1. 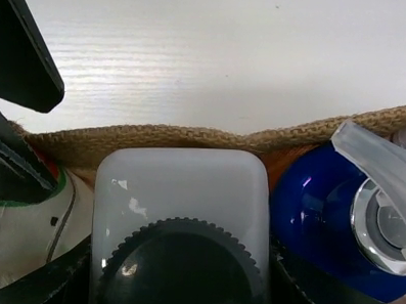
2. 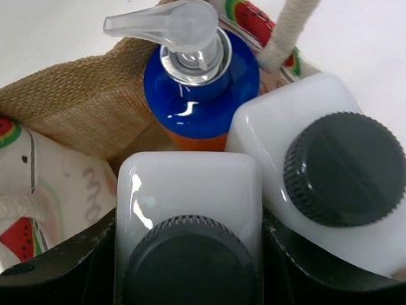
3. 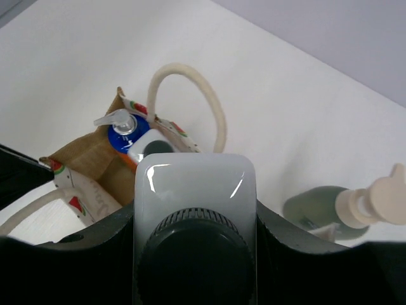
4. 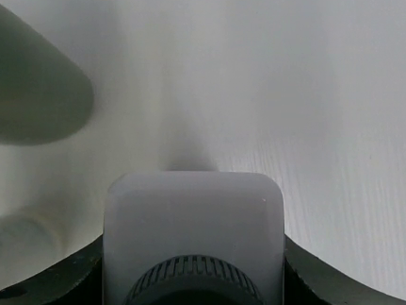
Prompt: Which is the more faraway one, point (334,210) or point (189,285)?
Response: It would be point (334,210).

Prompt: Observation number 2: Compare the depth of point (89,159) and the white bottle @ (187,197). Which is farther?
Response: point (89,159)

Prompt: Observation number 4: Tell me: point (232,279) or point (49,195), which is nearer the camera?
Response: Point (232,279).

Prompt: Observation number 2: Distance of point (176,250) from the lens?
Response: Somewhere near 7.6 centimetres.

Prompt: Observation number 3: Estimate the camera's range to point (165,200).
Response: Estimated at 8.9 centimetres.

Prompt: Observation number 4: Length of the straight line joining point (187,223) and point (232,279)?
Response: ~1.9 centimetres

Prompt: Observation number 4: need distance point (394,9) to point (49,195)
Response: It comes to 27.1 centimetres.

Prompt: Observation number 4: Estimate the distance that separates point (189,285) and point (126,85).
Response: It's about 20.0 centimetres.

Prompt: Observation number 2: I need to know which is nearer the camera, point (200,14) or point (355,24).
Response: Should be point (200,14).

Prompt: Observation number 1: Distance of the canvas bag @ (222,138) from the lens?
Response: It's roughly 11.2 centimetres from the lens.

